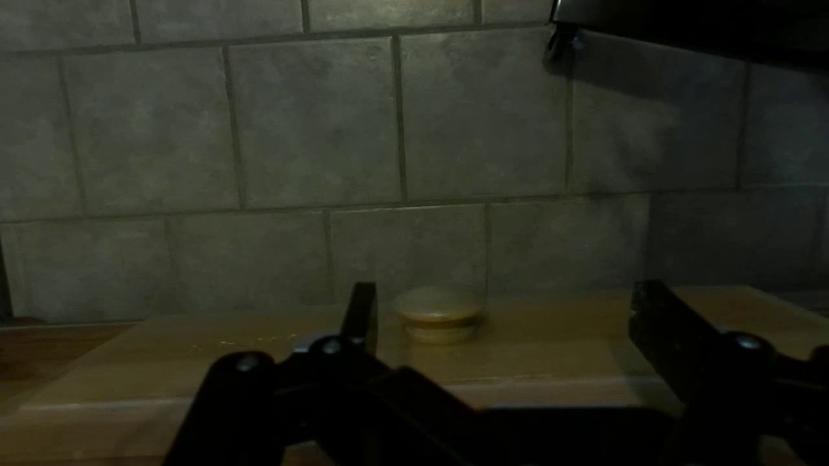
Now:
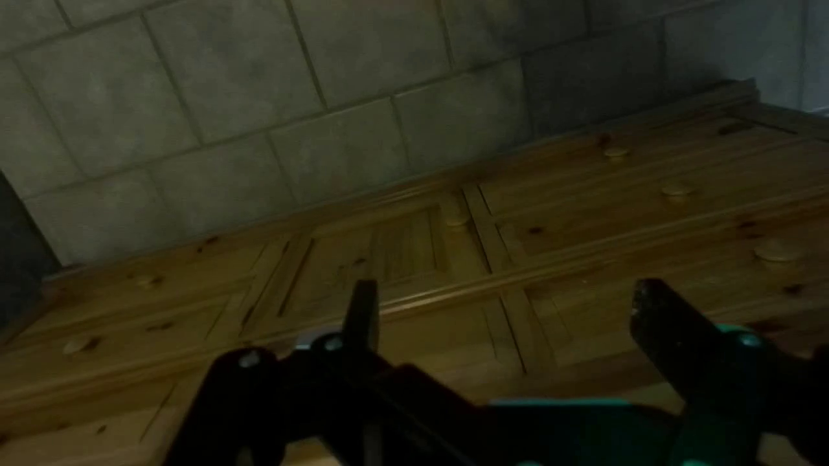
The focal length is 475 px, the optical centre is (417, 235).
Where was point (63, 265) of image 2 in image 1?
[15, 316]
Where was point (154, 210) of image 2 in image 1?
[155, 272]
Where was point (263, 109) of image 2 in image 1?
[329, 183]
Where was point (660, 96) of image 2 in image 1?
[808, 278]
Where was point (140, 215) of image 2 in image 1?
[136, 274]
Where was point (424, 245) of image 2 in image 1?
hidden
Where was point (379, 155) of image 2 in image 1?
[453, 268]
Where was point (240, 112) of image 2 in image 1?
[301, 180]
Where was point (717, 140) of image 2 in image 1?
out of view
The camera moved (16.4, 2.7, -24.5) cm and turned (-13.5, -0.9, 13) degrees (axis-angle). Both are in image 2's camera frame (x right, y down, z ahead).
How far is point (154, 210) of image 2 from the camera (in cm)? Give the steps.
Match in image 1: (155, 272)
Lens distortion: small
Without the rotation = (155, 272) rotated by (13.5, 0.9, -13) degrees = (168, 217)
Parallax in x = 168 - 154 = 14 px
Pixels from centre = 168 - 417 = -249 px
Depth = (focal length * move right - pixels from centre * move ahead) / parallax = (475 * 16.4 - (-249) * (-24.5)) / 14 = (7790 - 6100.5) / 14 = 1689.5 / 14 = 120.7 cm
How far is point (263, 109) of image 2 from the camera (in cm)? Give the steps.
Match in image 1: (329, 183)
Lens distortion: small
Without the rotation = (329, 183) rotated by (13.5, 0.9, -13) degrees = (309, 88)
Parallax in x = 309 - 263 = 46 px
Pixels from centre = 309 - 417 = -108 px
Depth = (focal length * move right - pixels from centre * move ahead) / parallax = (475 * 16.4 - (-108) * (-24.5)) / 46 = (7790 - 2646) / 46 = 5144 / 46 = 111.8 cm
